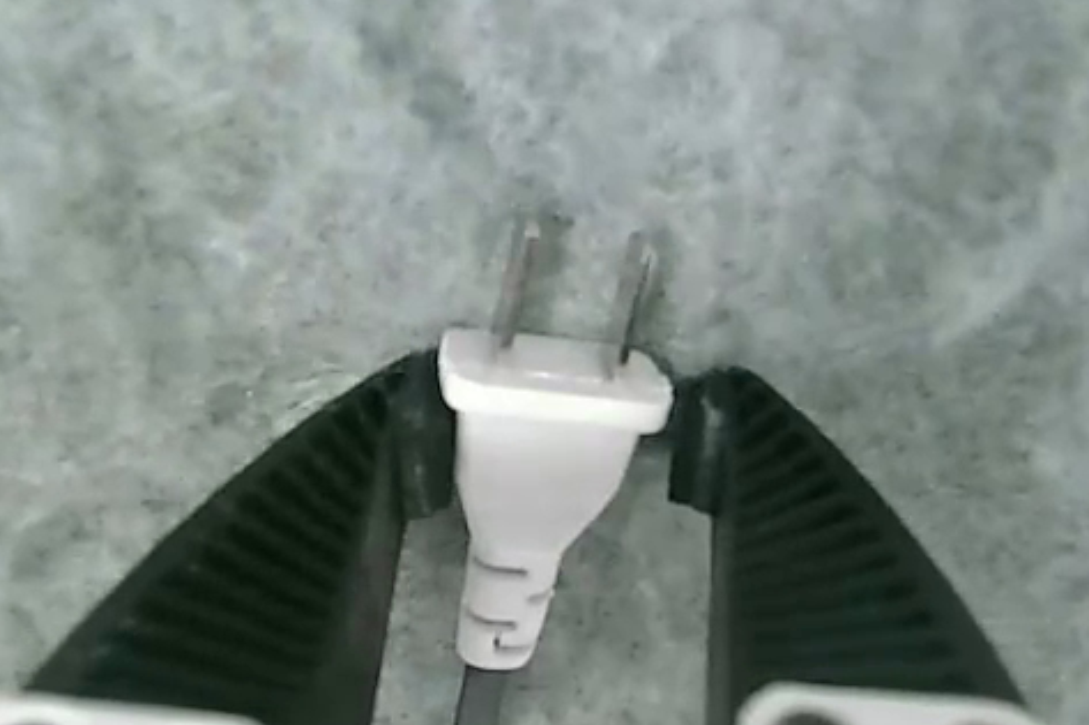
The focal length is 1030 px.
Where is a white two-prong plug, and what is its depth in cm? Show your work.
Pixel: (556, 410)
Edges: (455, 450), (641, 436)
Size in the image = sqrt((641 - 455)**2 + (450 - 436)**2) = 187 px
Actual size ~ 2.0 cm
Distance from the camera = focal length * actual size / size in the image = 1030 * 2.0 / 187 = 11.0 cm
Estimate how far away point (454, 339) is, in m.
0.116
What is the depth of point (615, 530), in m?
0.132
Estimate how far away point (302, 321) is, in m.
0.116
